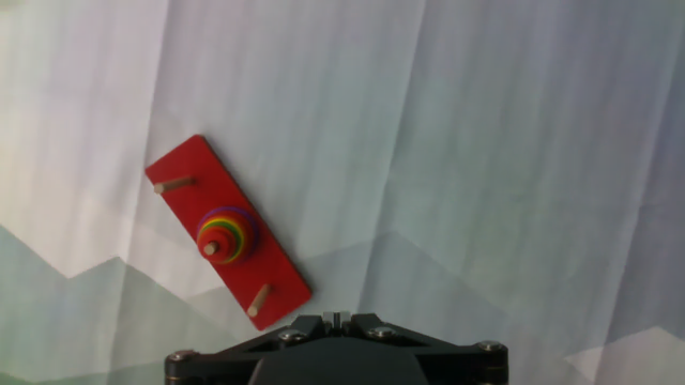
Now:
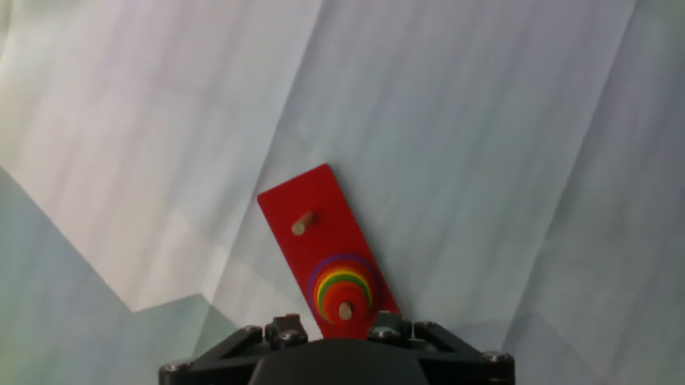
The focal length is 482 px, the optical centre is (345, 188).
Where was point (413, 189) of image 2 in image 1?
[276, 144]
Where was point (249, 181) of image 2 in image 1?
[138, 157]
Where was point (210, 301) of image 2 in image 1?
[125, 260]
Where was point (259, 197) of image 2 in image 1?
[147, 170]
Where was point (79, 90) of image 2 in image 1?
out of view
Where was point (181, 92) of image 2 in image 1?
[70, 93]
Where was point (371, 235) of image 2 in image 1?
[248, 188]
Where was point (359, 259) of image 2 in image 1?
[235, 208]
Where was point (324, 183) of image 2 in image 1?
[199, 150]
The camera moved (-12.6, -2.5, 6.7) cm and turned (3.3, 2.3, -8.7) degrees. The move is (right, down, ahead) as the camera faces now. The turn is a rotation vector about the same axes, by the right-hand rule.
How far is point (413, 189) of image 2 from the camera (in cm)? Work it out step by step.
Same point in image 1: (276, 144)
Lens distortion: small
Corrected for the turn = (276, 144) rotated by (-3.3, -2.3, 8.7) degrees = (262, 160)
Shift in x = 262 - 413 = -151 px
Pixels from centre = 262 - 345 = -83 px
Depth = (focal length · move right - pixels from centre · move ahead) / shift = (482 · (-12.6) - (-83) · 6.7) / (-151) = (-6073.2 - (-556.1)) / (-151) = -5517.1 / (-151) = 36.5 cm
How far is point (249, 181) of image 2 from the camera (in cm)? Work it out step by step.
Same point in image 1: (138, 157)
Lens distortion: small
Corrected for the turn = (138, 157) rotated by (-3.3, -2.3, 8.7) degrees = (121, 152)
Shift in x = 121 - 249 = -128 px
Pixels from centre = 121 - 345 = -224 px
Depth = (focal length · move right - pixels from centre · move ahead) / shift = (482 · (-12.6) - (-224) · 6.7) / (-128) = (-6073.2 - (-1500.8)) / (-128) = -4572.4 / (-128) = 35.7 cm
